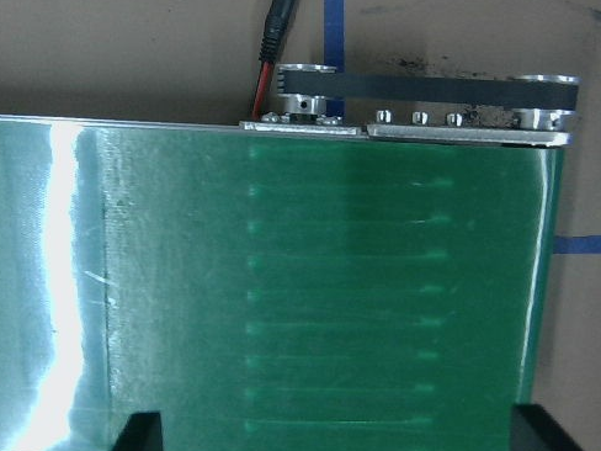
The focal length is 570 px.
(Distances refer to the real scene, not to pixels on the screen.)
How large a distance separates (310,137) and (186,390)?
124 mm

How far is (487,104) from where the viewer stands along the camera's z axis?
0.748ft

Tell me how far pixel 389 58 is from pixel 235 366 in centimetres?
16.7

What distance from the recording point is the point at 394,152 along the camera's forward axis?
228mm

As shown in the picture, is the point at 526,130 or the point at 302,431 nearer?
the point at 526,130

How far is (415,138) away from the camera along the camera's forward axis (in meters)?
0.227

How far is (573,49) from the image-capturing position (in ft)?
0.928

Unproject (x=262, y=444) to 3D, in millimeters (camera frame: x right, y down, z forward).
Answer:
(-17, 98, 257)

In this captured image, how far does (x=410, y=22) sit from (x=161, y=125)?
136 millimetres

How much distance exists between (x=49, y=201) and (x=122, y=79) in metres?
0.085

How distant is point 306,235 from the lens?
0.779 feet

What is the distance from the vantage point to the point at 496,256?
0.237m

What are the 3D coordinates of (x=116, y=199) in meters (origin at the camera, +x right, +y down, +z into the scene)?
(-0.077, -0.011, 0.237)

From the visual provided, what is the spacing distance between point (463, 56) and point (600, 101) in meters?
0.074

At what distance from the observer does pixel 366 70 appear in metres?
0.287

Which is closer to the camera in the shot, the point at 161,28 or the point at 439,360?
the point at 439,360

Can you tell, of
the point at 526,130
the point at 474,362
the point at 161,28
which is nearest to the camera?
the point at 526,130

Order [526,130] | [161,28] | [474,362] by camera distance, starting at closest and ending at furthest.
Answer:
1. [526,130]
2. [474,362]
3. [161,28]

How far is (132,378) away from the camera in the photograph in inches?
10.00

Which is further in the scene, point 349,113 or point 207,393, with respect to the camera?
point 349,113

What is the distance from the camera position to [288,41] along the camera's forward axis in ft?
0.931

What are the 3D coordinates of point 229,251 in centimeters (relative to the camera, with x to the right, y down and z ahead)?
(-3.0, 1.1, 24.0)

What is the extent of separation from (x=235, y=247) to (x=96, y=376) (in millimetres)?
87
